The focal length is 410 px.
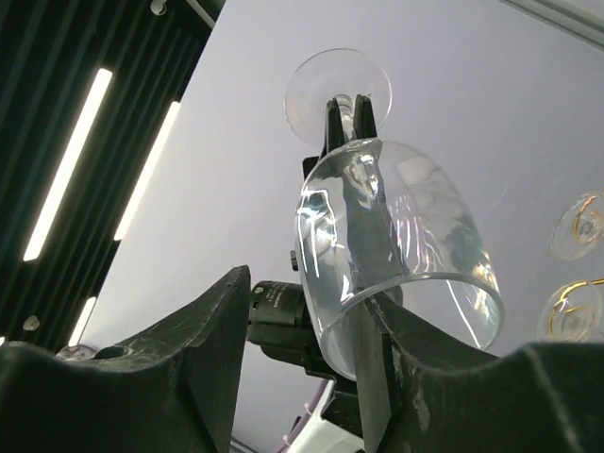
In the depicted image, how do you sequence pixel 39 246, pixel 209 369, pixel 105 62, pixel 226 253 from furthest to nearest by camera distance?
1. pixel 39 246
2. pixel 105 62
3. pixel 226 253
4. pixel 209 369

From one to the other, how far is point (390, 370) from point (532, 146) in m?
0.792

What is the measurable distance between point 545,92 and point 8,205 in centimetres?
223.6

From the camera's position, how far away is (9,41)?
5.236 feet

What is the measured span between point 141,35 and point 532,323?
7.462 feet

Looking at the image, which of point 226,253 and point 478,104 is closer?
point 478,104

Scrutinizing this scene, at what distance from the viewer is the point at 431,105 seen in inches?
29.32

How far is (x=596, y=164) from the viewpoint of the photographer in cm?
72.0

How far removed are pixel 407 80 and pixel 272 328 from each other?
0.585 meters

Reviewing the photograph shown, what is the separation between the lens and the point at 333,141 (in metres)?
0.216

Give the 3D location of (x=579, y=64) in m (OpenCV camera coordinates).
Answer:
(0.488, -0.284, 0.704)

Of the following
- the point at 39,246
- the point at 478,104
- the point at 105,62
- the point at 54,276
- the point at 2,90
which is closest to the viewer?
the point at 478,104

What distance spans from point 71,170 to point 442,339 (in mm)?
2510

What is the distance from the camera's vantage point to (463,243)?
12.7 centimetres

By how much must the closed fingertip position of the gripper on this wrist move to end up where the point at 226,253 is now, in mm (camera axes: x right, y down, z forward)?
(-151, 37, 671)

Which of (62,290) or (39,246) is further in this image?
(62,290)

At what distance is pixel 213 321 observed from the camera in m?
0.091

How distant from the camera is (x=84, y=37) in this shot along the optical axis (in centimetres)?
189.1

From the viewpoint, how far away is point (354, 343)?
11.6cm

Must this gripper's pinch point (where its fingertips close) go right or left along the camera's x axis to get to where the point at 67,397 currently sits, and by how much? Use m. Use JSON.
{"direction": "left", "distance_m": 0.021}

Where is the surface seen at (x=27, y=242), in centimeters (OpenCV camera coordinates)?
(-147.1, 8.4, 218.6)

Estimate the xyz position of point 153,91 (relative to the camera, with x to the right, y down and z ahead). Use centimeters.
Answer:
(-90.2, -82.2, 248.0)

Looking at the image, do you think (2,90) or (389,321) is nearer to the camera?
(389,321)

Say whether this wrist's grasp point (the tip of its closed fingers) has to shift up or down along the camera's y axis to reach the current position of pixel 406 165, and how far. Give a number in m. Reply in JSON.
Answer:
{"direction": "up", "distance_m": 0.040}

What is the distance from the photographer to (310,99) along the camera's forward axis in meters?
0.263

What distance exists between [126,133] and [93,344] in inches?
74.38

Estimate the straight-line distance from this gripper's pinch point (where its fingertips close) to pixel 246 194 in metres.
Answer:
0.665
